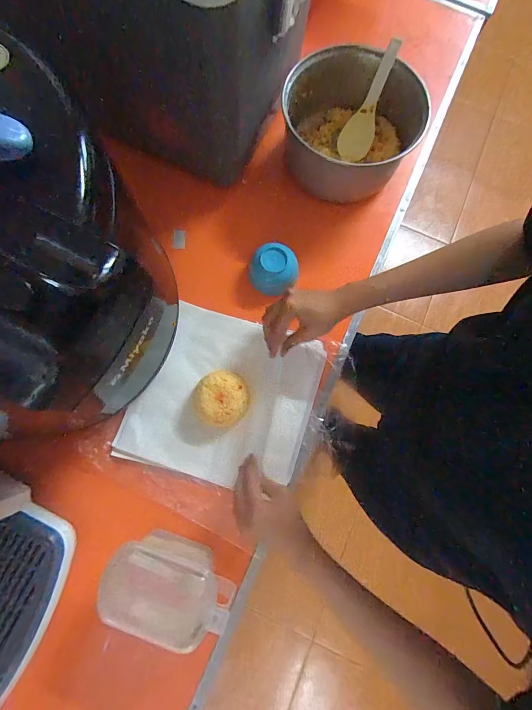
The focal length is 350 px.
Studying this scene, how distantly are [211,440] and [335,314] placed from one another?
271 mm

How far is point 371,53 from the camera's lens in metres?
0.544

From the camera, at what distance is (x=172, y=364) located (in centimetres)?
56.8

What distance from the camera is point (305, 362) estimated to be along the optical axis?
22.50 inches

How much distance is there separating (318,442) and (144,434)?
268 mm

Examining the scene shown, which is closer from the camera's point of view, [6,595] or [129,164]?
[6,595]

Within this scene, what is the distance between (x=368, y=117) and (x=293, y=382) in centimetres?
49.2

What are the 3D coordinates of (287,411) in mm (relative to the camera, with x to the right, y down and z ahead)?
(33, 85, 564)

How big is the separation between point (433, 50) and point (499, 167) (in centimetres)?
104.7

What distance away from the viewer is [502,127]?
1.416 m

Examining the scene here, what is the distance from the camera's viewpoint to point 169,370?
565 millimetres

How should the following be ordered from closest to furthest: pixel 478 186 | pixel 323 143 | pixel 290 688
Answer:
pixel 323 143, pixel 290 688, pixel 478 186

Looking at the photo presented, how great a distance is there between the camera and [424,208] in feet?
5.234

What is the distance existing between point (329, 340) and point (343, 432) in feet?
0.486

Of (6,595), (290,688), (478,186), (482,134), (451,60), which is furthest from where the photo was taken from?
(478,186)

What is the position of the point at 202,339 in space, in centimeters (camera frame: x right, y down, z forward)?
(-10.8, -3.0, 58.1)

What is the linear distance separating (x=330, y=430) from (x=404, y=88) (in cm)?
58.7

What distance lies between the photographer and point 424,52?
738mm

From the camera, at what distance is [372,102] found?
569mm

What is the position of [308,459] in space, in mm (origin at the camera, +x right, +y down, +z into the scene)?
(64, 156, 552)

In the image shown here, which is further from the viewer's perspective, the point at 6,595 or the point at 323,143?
the point at 323,143

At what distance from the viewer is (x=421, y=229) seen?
152.2 cm

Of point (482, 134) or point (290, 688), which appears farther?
point (482, 134)
